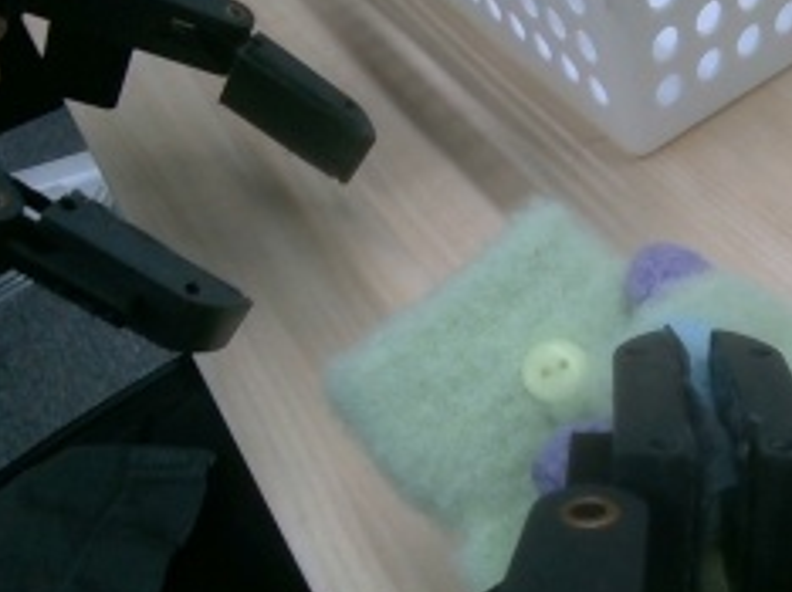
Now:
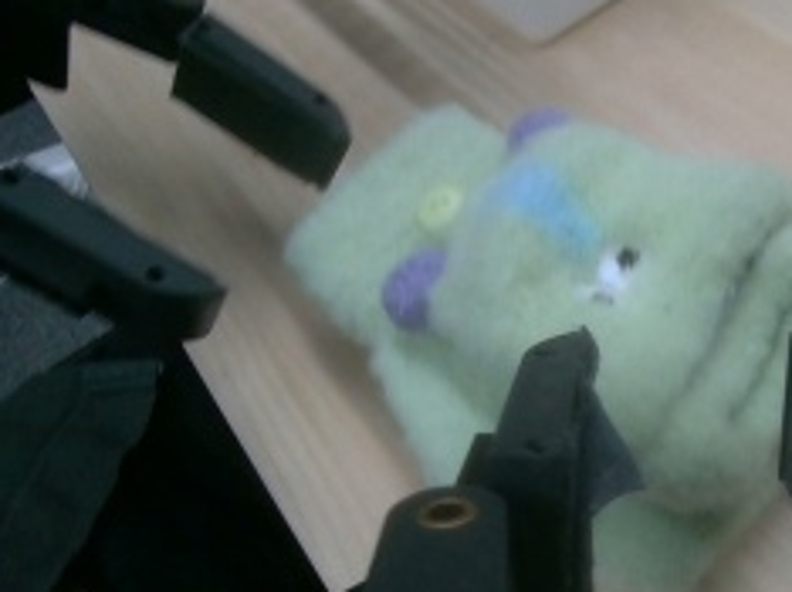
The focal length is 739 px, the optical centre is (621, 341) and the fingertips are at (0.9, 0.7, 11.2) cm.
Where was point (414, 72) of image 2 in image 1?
[502, 177]
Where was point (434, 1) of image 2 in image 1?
[527, 101]
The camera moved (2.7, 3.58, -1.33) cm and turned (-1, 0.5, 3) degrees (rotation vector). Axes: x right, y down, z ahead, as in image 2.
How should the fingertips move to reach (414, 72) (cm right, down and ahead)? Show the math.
Same point in image 1: (502, 177)
Lens distortion: small
Corrected for the turn = (502, 177) rotated by (1, -0.5, -3) degrees = (486, 170)
Parallax in y = 170 - 72 = 98 px
Pixels from centre = 170 - 341 = -171 px
Depth = (focal length × move down - pixels from centre × move ahead) / parallax = (739 × 3.58 - (-171) × (-1.33)) / 98 = (2645.62 - 227.43) / 98 = 2418.19 / 98 = 24.7 cm
Right of the camera = (x - centre x) × depth / focal length = (414 - 621) × 24.7 / 739 = -6.9 cm
Down from the camera = (y - centre y) × depth / focal length = (72 - 341) × 24.7 / 739 = -9.0 cm
Offset = (right, down, depth) - fingertips = (-6.9, -9.0, 24.7) - (0.9, 0.7, 11.2) = (-7.8, -9.7, 13.5) cm
If I closed now, would that point be between the fingertips? no
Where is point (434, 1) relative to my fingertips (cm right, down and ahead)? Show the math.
Same point in image 1: (527, 101)
Lens distortion: small
Corrected for the turn = (527, 101) rotated by (1, -0.5, -3) degrees = (507, 92)
Parallax in y = 92 - 1 = 91 px
Pixels from centre = 92 - 341 = -249 px
Depth = (focal length × move down - pixels from centre × move ahead) / parallax = (739 × 3.58 - (-249) × (-1.33)) / 91 = (2645.62 - 331.17) / 91 = 2314.45 / 91 = 25.4 cm
Right of the camera = (x - centre x) × depth / focal length = (434 - 621) × 25.4 / 739 = -6.4 cm
Down from the camera = (y - centre y) × depth / focal length = (1 - 341) × 25.4 / 739 = -11.7 cm
Offset = (right, down, depth) - fingertips = (-6.4, -11.7, 25.4) - (0.9, 0.7, 11.2) = (-7.3, -12.4, 14.2) cm
If I closed now, would that point be between the fingertips? no
